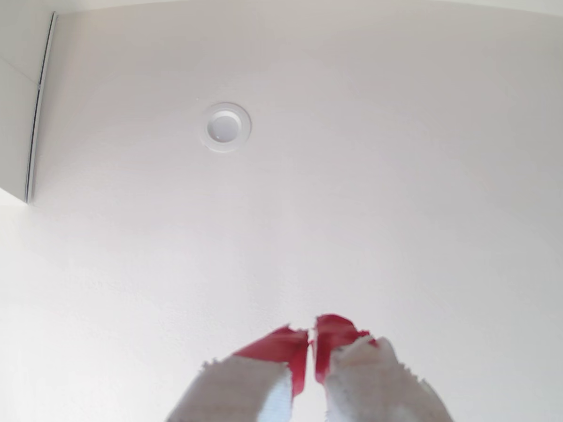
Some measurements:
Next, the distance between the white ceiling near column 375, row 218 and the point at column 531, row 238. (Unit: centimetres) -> 18.1 cm
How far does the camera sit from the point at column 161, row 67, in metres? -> 0.638 m
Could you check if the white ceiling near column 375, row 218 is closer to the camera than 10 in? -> nope
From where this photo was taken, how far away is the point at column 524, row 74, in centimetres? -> 62.1 cm
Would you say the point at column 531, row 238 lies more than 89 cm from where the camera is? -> nope
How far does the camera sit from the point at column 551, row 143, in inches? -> 23.8 in
